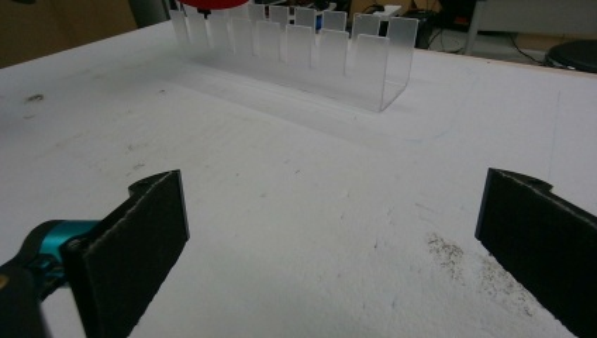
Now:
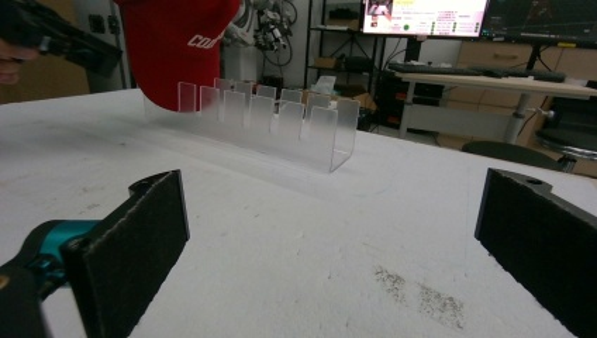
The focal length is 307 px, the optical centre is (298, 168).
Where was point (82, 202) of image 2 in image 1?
[128, 161]
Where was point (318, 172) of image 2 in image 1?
[367, 112]
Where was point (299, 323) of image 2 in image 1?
[341, 301]
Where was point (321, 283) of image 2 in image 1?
[366, 254]
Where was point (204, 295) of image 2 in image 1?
[245, 266]
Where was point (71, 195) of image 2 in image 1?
[118, 154]
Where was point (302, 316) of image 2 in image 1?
[344, 292]
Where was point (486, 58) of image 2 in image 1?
out of view
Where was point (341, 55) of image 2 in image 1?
out of view
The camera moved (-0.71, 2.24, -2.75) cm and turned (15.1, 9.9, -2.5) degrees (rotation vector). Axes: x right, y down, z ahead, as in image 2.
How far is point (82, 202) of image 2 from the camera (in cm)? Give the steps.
Match in image 1: (128, 161)
Lens distortion: small
Corrected for the turn = (128, 161) rotated by (-15.1, -9.9, 2.5) degrees = (43, 238)
Shift in x = 43 - 82 = -39 px
Pixels from centre = 43 - 298 = -255 px
Depth = (focal length * move right - pixels from centre * move ahead) / shift = (307 * (-0.71) - (-255) * (-2.75)) / (-39) = (-217.97 - 701.25) / (-39) = -919.22 / (-39) = 23.6 cm
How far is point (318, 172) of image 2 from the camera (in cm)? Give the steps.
Match in image 1: (367, 112)
Lens distortion: small
Corrected for the turn = (367, 112) rotated by (-15.1, -9.9, 2.5) degrees = (313, 196)
Shift in y = 196 - 172 = 24 px
Pixels from centre = 196 - 168 = 28 px
Depth = (focal length * move down - pixels from centre * move ahead) / shift = (307 * 2.24 - 28 * (-2.75)) / 24 = (687.68 - (-77)) / 24 = 764.68 / 24 = 31.9 cm
